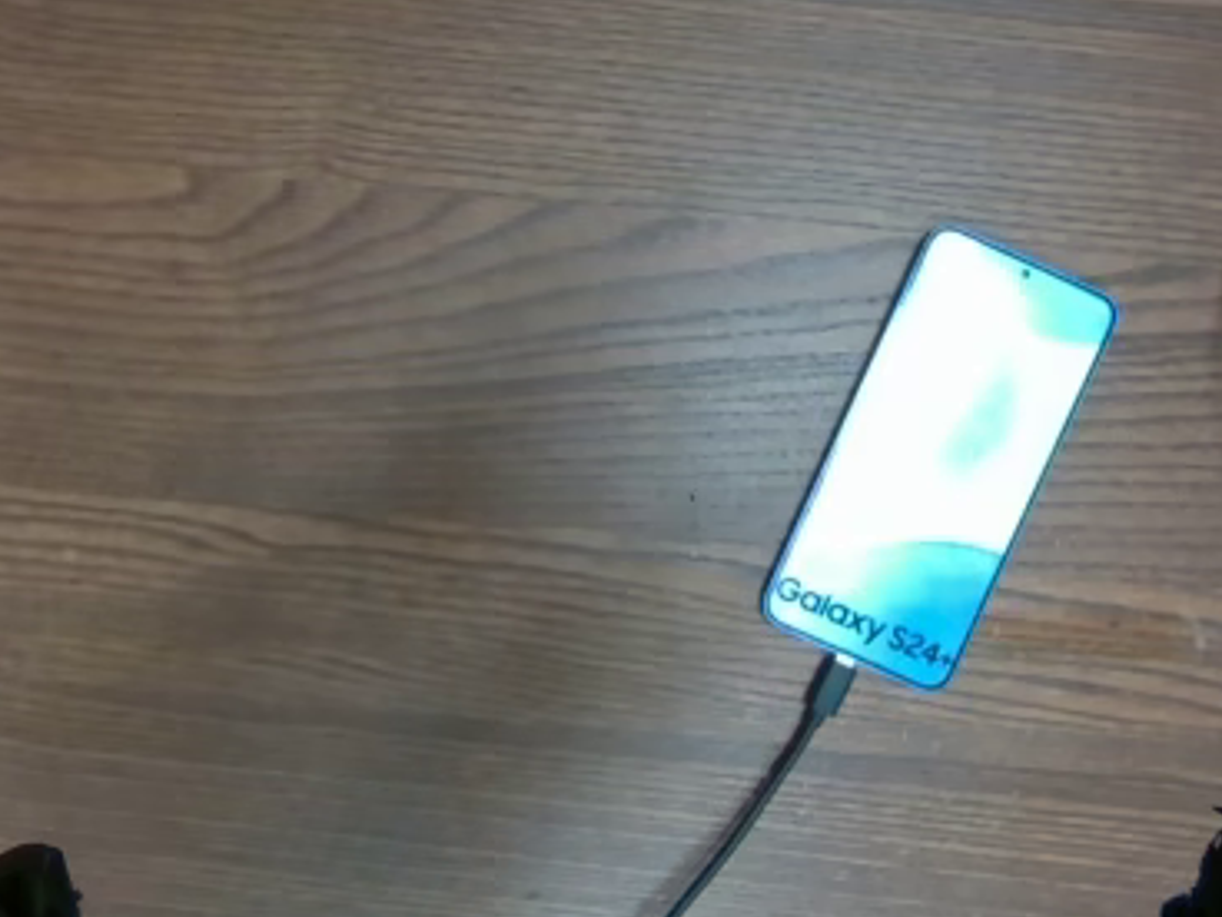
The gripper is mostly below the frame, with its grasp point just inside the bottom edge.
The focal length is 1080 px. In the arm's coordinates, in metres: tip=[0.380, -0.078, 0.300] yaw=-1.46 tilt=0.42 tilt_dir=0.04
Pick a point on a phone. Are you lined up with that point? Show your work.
Phone: pixel (994, 333)
Going straight down, the gripper lands at: (576, 587)
Offset right in the image ≈ 0.150 m
Offset up in the image ≈ 0.094 m
Image right, in the arm's axes = (cos(yaw), sin(yaw)) = (cos(-1.46), sin(-1.46)) = (0.111, -0.994)
Image up, in the arm's axes = (-sin(yaw), cos(yaw)) = (0.994, 0.111)
Move = offset right * image right + offset up * image up = 0.150 * (0.111, -0.994) + 0.094 * (0.994, 0.111) = (0.110, -0.139) m
Target = tip + move = (0.380, -0.078) + (0.110, -0.139) = (0.490, -0.217) m
Length of the move = sqrt(0.110^2 + (-0.139)^2) = 0.177 m
Lined up (within 0.02 m)? 0.177 >= 0.02, so no
